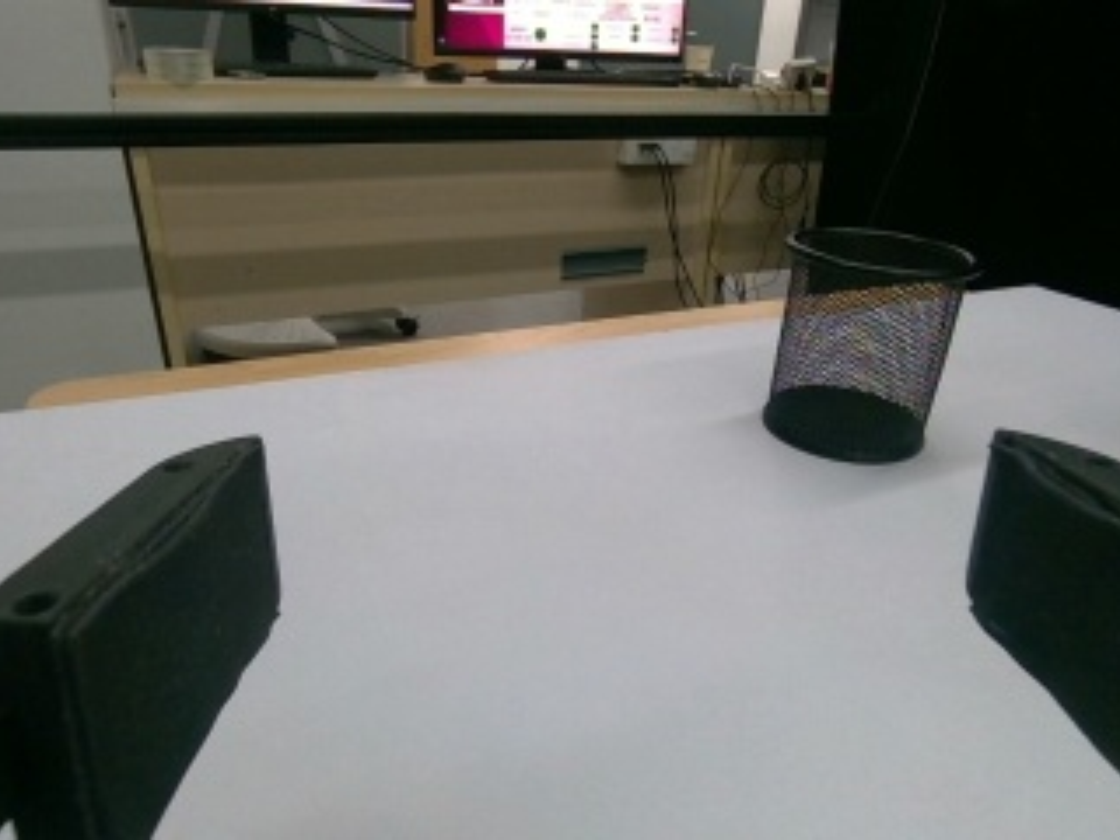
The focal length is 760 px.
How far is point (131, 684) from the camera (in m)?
0.07
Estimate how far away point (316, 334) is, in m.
2.01
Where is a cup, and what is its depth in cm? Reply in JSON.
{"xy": [880, 281], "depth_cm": 33.5}
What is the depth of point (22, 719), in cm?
5.9
